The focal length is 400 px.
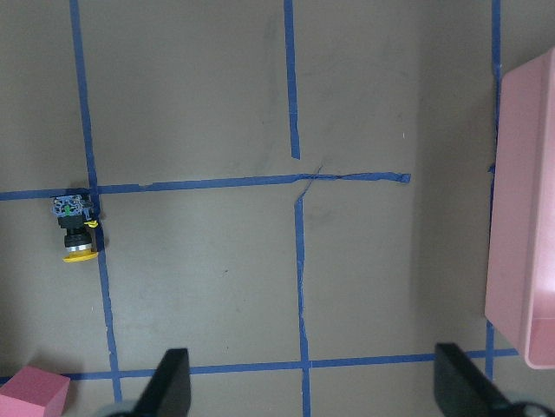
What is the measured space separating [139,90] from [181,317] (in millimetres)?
277

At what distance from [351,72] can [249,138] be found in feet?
0.459

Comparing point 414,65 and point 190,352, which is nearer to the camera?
point 414,65

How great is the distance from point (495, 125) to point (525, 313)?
8.41 inches

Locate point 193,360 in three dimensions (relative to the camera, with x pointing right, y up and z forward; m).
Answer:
(-0.108, -0.190, 0.511)

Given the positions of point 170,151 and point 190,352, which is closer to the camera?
point 170,151

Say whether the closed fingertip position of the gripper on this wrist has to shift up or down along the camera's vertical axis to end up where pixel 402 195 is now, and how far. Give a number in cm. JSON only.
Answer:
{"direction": "up", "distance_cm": 7.5}

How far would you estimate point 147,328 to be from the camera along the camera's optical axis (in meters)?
0.505

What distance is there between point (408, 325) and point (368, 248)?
112mm

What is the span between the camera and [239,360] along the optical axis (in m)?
0.511

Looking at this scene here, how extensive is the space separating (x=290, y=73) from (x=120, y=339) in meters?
0.386

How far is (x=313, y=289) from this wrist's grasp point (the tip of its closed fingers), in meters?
0.342

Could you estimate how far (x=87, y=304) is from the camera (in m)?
0.500

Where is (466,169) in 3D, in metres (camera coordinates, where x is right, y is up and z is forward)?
(0.223, 0.048, 0.479)

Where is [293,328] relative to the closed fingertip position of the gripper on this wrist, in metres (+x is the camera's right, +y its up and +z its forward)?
(0.007, -0.091, 0.345)

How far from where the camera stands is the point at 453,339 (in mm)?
508

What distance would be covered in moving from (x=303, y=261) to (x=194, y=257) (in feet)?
0.439

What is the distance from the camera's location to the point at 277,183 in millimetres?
481

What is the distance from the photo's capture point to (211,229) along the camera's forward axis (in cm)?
48.8

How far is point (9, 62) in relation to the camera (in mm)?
459

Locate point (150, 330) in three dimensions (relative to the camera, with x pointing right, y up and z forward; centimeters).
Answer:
(-16.1, -15.1, 50.5)

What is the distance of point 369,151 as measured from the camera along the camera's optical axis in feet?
1.561

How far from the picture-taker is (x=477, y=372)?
0.122 metres

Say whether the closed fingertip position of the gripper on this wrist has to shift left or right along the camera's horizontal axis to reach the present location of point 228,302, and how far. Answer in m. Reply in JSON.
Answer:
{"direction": "left", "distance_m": 0.074}
